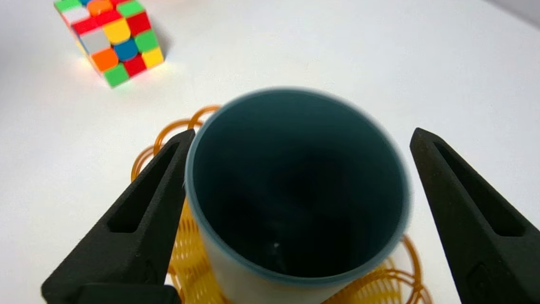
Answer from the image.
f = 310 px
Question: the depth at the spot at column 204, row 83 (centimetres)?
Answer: 30.5cm or so.

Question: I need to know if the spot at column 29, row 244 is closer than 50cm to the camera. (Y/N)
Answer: Y.

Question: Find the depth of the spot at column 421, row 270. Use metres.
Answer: Roughly 0.207m from the viewpoint.

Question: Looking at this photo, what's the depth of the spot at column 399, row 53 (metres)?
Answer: About 0.330m.

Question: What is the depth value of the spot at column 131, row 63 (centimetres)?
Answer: The camera is 29.8cm from the spot at column 131, row 63.

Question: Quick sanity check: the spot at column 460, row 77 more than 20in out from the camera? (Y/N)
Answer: N.

